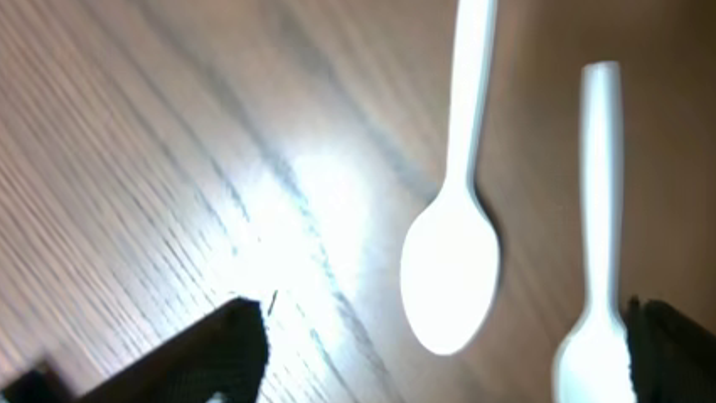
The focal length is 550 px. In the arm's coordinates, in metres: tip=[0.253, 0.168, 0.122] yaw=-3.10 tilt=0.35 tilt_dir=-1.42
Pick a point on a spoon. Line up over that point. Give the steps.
Spoon: at (448, 268)
Where the gripper would land: (450, 182)
Error right in the image ≈ 0.000 m
Error up in the image ≈ -0.037 m
Image right, in the arm's axes = (cos(yaw), sin(yaw)) = (cos(-3.10), sin(-3.10)) = (-0.999, -0.042)
Image up, in the arm's axes = (-sin(yaw), cos(yaw)) = (0.042, -0.999)
Move = error right × image right + error up × image up = 0.000 × (-0.999, -0.042) + (-0.037) × (0.042, -0.999) = (-0.002, 0.037) m
Goal = tip + move = (0.253, 0.168) + (-0.002, 0.037) = (0.251, 0.205) m
Length of the move = √((-0.002)² + 0.037²) = 0.037 m
Lined up already (within 0.02 m)? 0.037 ≥ 0.02, so no
